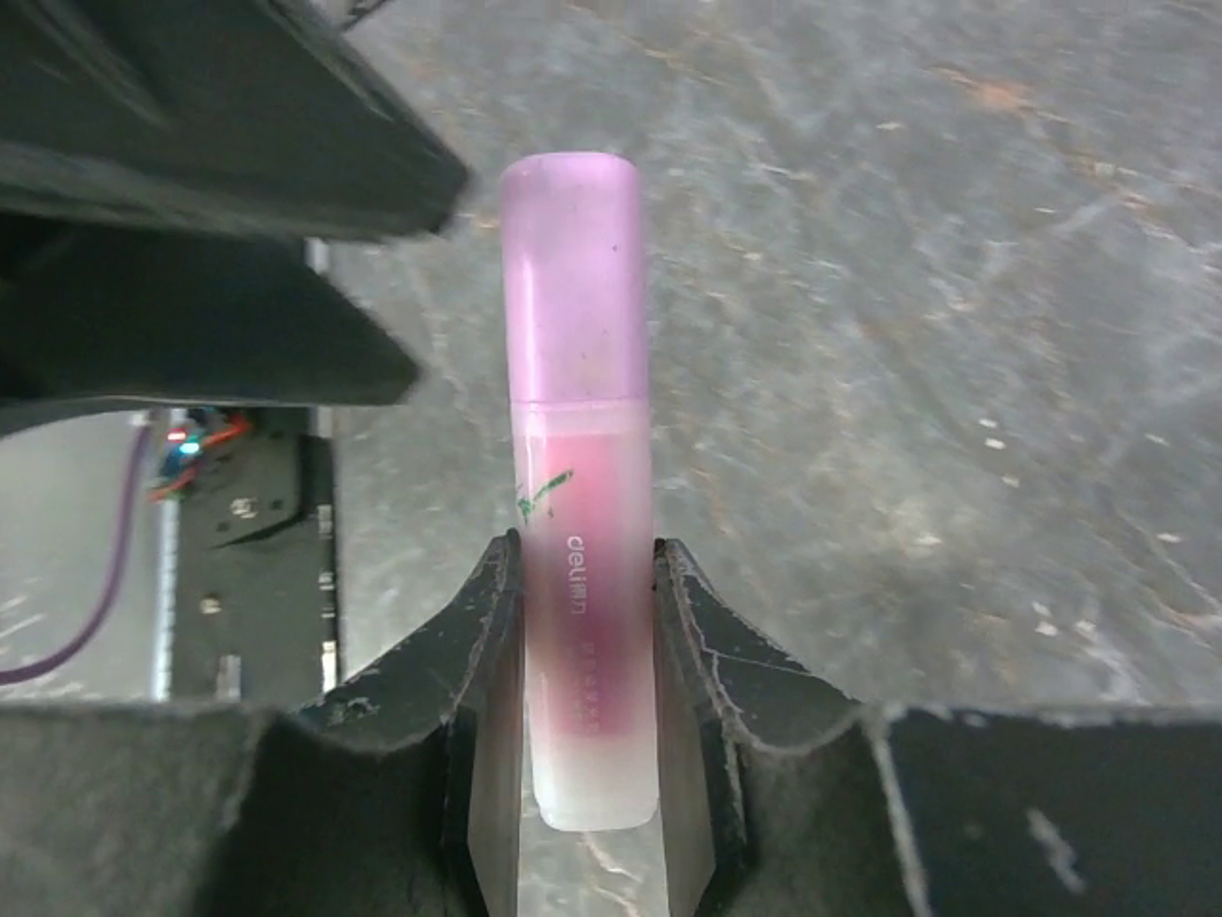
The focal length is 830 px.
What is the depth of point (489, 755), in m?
0.09
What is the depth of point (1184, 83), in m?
0.27
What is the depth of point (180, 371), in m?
0.18
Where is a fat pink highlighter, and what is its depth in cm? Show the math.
Location: (569, 191)
Edges: (568, 153), (600, 830)
Size in the image = sqrt((600 - 568)**2 + (830 - 153)**2) = 678 px
Real size ~ 11.5 cm
Distance from the camera = focal length * real size / size in the image = 830 * 11.5 / 678 = 14.1 cm
